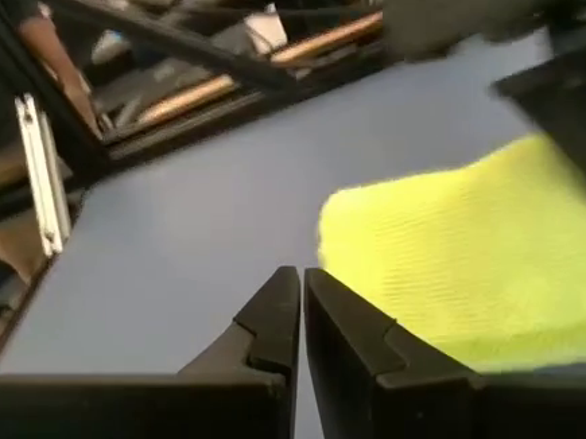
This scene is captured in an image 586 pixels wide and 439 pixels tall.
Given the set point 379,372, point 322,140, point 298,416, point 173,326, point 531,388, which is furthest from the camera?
point 322,140

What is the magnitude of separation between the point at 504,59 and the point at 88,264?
0.382 metres

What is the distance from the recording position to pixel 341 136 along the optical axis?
14.20 inches

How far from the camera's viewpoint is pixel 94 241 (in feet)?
1.322

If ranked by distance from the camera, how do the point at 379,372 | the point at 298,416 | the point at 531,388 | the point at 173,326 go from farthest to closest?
the point at 173,326 > the point at 298,416 > the point at 379,372 > the point at 531,388

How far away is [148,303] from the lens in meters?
0.296

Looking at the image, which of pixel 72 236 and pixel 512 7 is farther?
pixel 72 236

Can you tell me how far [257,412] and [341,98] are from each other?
40.4 centimetres

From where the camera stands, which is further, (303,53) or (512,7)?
(303,53)

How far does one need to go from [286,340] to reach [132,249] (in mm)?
324

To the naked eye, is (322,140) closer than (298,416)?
No

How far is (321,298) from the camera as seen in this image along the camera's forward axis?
0.282ft

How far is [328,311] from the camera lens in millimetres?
80

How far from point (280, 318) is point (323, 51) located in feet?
1.407

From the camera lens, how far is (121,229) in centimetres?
39.8

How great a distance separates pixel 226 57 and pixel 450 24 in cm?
38.3

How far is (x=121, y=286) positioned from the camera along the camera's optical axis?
32.6 cm

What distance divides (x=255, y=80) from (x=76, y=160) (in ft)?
0.762

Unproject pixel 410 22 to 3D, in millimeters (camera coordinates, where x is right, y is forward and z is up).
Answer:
(24, 90, 40)

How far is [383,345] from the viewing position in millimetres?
68

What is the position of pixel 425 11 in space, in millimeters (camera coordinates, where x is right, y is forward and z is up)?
(26, 88, 41)

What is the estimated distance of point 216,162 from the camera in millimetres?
423

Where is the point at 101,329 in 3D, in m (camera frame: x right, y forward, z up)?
(-0.134, 0.295, -0.077)
